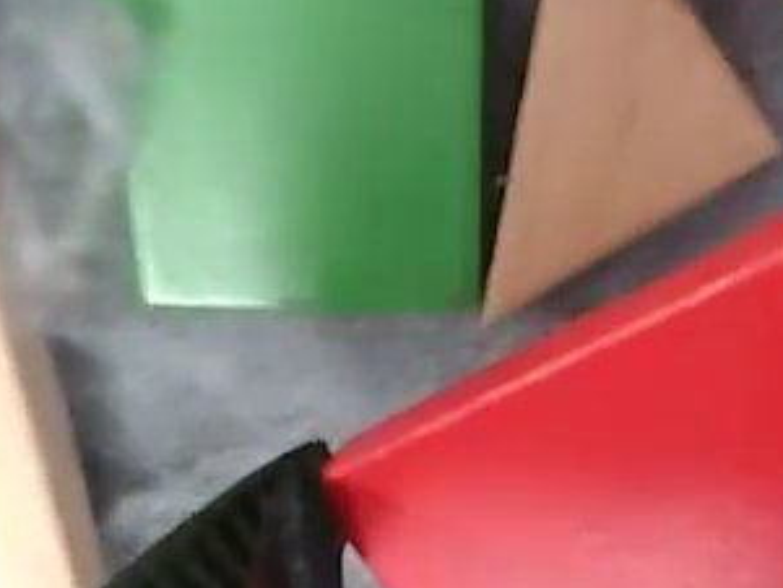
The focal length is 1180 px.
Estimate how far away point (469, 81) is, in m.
0.11
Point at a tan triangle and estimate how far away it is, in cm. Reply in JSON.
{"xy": [625, 133], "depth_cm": 11.3}
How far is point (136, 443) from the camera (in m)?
0.14
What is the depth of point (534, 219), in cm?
11.7
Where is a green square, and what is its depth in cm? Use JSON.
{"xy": [310, 126], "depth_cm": 11.2}
